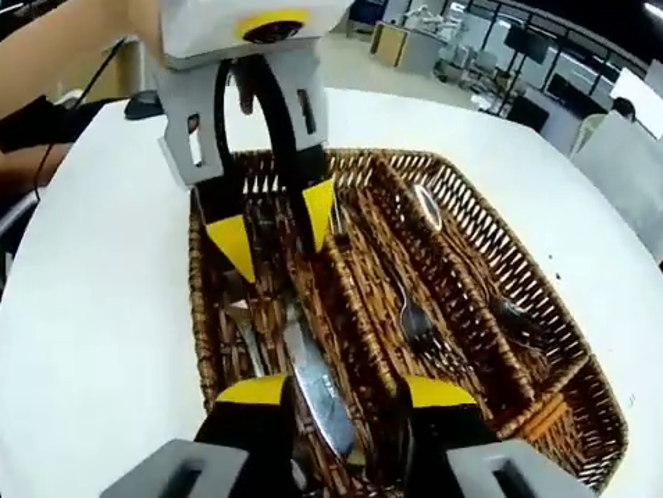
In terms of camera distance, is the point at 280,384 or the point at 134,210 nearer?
the point at 280,384

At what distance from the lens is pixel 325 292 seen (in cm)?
19.8

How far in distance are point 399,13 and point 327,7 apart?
6.086 m

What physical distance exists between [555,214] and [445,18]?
18.177ft

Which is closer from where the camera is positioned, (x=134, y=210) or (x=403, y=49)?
(x=134, y=210)

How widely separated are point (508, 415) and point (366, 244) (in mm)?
174

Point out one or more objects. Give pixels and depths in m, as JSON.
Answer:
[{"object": "knife", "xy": [321, 394], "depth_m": 0.159}]

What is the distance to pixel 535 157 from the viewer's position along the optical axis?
1.846ft

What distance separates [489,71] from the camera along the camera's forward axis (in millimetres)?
3744

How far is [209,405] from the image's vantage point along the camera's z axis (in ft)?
0.347

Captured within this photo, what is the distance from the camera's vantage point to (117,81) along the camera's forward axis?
1284 mm

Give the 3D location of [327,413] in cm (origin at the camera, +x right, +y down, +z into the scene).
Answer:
(-0.3, 9.4, 15.0)

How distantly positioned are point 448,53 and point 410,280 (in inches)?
211.77

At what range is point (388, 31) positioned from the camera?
3.600 m

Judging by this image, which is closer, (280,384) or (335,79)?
(280,384)

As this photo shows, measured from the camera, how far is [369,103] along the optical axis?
516 mm

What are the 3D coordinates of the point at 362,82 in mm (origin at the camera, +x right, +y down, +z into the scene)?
(340, -1907, 2987)

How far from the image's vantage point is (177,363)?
0.518 ft
